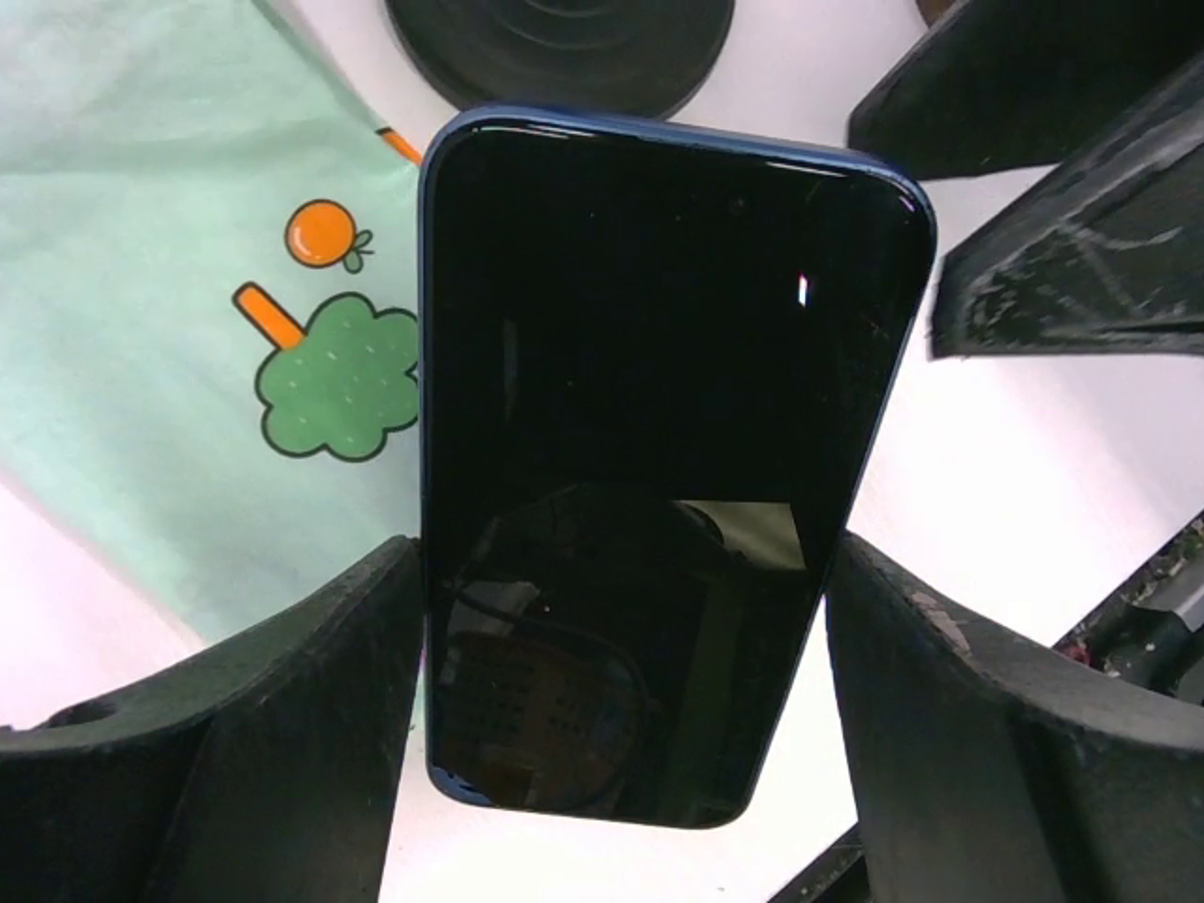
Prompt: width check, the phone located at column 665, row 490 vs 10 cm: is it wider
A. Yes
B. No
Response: B

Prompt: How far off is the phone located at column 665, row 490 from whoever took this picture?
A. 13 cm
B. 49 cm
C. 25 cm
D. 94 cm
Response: A

